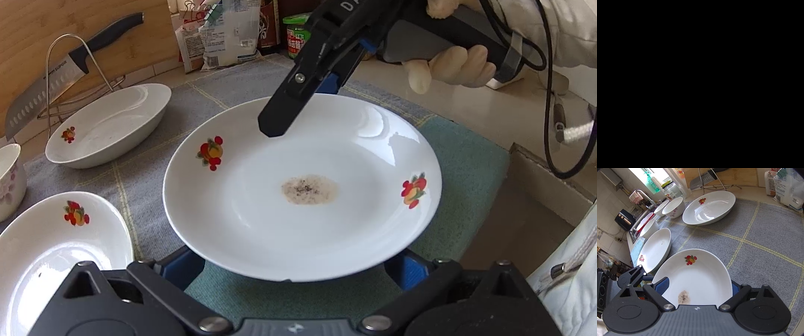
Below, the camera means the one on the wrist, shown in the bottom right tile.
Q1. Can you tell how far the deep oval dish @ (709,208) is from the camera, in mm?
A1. The deep oval dish @ (709,208) sits about 298 millimeters away.

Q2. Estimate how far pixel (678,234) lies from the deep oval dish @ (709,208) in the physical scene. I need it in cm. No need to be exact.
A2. Roughly 14 centimeters in a straight line.

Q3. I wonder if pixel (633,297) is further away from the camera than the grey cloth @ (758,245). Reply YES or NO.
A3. NO

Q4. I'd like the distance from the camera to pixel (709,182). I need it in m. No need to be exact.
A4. Roughly 0.29 meters.

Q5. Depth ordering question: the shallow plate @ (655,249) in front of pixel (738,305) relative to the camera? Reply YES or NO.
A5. NO

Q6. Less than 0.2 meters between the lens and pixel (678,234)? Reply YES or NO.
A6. NO

